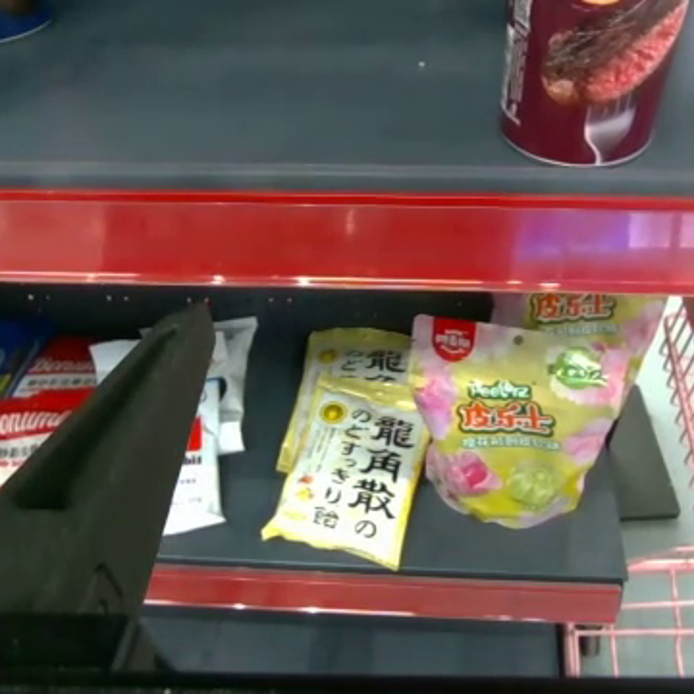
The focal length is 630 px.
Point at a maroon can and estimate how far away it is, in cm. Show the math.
Position in the image: (588, 51)
Edge pixels: (504, 82), (664, 82)
Apparent size = 664 - 504 = 160 px
Physical size: about 6.0 cm
Depth = focal length * physical size / apparent size = 630 * 6.0 / 160 = 23.6 cm
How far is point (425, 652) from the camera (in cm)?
88.0
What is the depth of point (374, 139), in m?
0.271
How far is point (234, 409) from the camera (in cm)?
66.2
